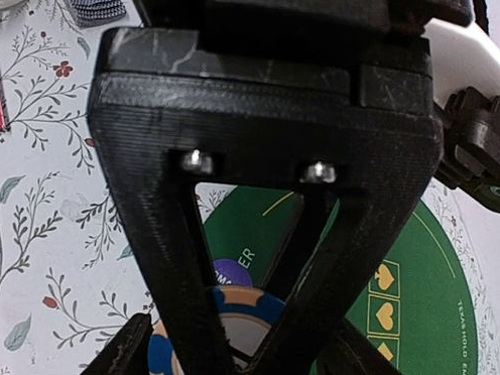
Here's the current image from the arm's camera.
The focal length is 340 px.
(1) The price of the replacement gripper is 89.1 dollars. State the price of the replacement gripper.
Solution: 89.1 dollars
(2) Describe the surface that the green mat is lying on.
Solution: It lies on a white surface with a floral print of leafy stems and small red flowers.
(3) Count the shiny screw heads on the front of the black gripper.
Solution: There are two shiny screw heads.
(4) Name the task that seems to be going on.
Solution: Handling a poker chip
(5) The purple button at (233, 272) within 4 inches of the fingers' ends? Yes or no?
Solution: no
